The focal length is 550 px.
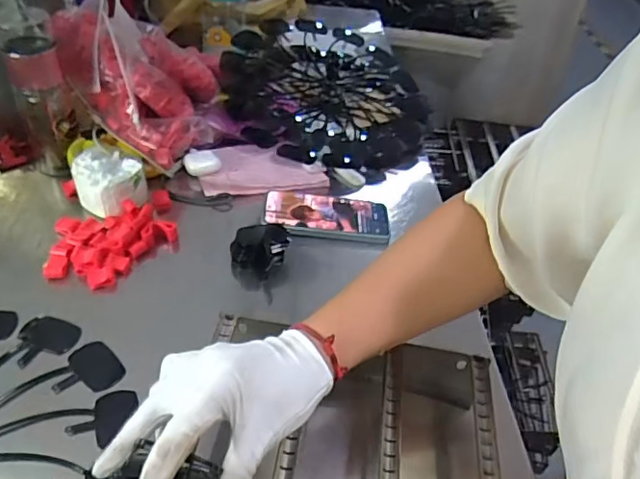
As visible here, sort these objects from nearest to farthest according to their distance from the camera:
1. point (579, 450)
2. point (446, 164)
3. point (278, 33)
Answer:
point (579, 450)
point (278, 33)
point (446, 164)

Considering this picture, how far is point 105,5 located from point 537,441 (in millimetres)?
1261

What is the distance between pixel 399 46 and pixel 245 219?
90.3 cm

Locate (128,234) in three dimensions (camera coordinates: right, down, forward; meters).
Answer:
(-0.220, -0.005, 0.625)

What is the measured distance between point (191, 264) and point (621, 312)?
47.8cm

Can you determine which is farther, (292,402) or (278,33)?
(278,33)

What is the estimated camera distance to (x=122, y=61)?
71.0cm

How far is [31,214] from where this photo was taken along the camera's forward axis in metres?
0.710

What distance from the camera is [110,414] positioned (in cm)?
47.4

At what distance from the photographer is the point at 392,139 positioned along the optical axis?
866mm

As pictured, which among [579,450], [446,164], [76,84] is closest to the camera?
[579,450]

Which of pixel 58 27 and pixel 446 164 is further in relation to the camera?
pixel 446 164

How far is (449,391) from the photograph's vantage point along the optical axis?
0.517 m

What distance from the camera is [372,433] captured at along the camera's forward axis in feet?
1.690

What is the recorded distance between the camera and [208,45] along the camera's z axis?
3.140 ft

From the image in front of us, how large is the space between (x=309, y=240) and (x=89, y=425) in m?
0.320

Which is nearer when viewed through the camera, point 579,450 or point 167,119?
point 579,450

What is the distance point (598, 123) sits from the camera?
1.075 ft

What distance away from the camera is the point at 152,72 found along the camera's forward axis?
0.716 meters

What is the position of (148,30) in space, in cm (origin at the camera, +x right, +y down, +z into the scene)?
(-24.6, -29.8, 79.9)

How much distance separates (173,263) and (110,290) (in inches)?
3.18

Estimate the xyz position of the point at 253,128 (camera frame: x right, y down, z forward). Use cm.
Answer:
(-10.0, -16.5, 82.9)

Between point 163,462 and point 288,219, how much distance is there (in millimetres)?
398
